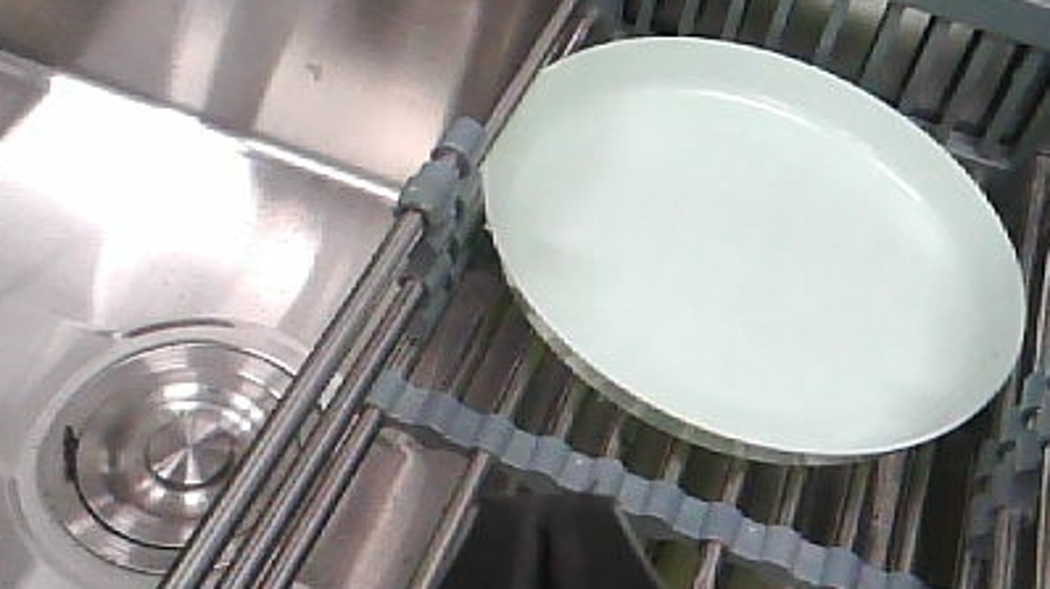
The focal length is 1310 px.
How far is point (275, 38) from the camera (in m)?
0.569
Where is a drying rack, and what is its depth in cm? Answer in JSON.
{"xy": [988, 35], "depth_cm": 45.0}
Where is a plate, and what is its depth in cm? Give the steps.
Location: (753, 254)
Endpoints: (516, 112), (989, 396)
Size in pixels = √((989 - 516)² + (396 - 112)²) = 552 px
True size ≈ 16.5 cm
Depth = focal length · true size / size in pixels = 1310 · 16.5 / 552 = 39.2 cm
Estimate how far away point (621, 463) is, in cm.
37.4
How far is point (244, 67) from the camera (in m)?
0.585
